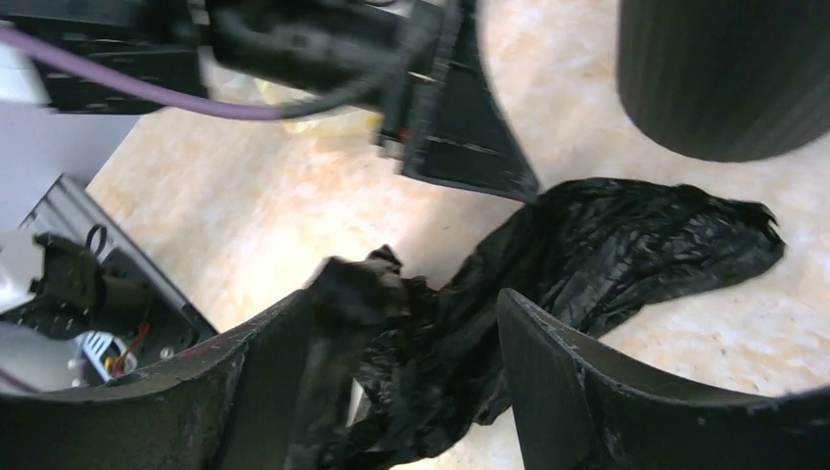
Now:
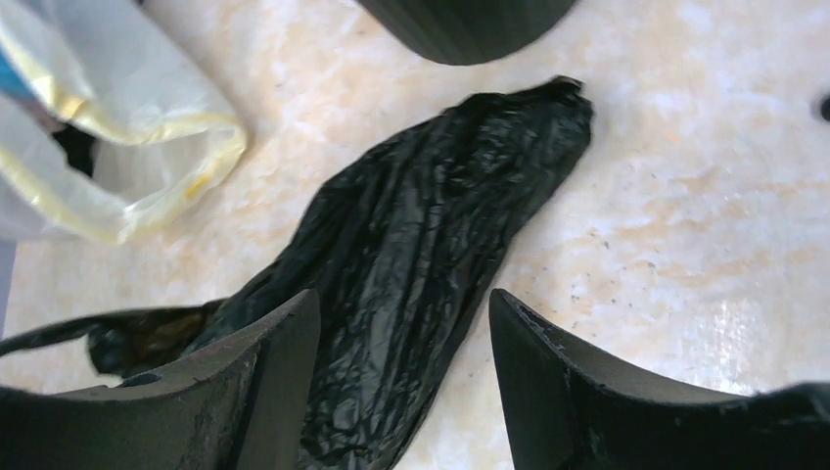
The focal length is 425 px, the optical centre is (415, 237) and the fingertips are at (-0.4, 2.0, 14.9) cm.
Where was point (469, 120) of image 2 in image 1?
[688, 212]
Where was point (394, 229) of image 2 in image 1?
[584, 269]
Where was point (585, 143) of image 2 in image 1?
[762, 268]
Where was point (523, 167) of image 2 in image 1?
[707, 268]
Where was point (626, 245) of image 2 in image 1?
[741, 361]
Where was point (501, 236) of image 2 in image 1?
[642, 301]
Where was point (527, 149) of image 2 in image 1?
[719, 257]
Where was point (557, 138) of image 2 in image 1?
[746, 260]
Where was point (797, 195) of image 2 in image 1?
out of view
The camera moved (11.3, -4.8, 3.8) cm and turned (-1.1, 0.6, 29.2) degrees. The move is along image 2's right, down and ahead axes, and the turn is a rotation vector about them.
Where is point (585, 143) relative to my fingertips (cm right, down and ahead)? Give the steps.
Same point in image 1: (762, 268)
Lens distortion: small
Corrected for the turn = (762, 268) rotated by (1.1, -0.6, -29.2) degrees = (725, 89)
Disparity in x = 725 - 585 = 140 px
Pixels from centre = 725 - 415 = 310 px
Depth = (focal length * move right - pixels from centre * move ahead) / disparity = (425 * 11.3 - 310 * 3.8) / 140 = (4802.5 - 1178) / 140 = 3624.5 / 140 = 25.9 cm
Right of the camera ≈ 10.5 cm
Down from the camera ≈ -5.8 cm
From the fingertips = (right, down, depth) - fingertips = (10.5, -5.8, 25.9) - (-0.4, 2.0, 14.9) = (10.9, -7.8, 11.0) cm
Between the fingers? no
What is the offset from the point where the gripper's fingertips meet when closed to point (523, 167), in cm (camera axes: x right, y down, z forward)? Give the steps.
Same point in image 1: (707, 268)
Lens distortion: small
Corrected for the turn = (707, 268) rotated by (1.1, -0.6, -29.2) degrees = (677, 115)
Disparity in x = 677 - 523 = 154 px
Pixels from centre = 677 - 415 = 262 px
Depth = (focal length * move right - pixels from centre * move ahead) / disparity = (425 * 11.3 - 262 * 3.8) / 154 = (4802.5 - 995.6) / 154 = 3806.9 / 154 = 24.7 cm
Right of the camera = (x - centre x) * depth / focal length = (523 - 415) * 24.7 / 425 = 6.3 cm
Down from the camera = (y - centre y) * depth / focal length = (167 - 237) * 24.7 / 425 = -4.1 cm
From the fingertips = (right, down, depth) - fingertips = (6.3, -4.1, 24.7) - (-0.4, 2.0, 14.9) = (6.7, -6.1, 9.8) cm
Between the fingers? no
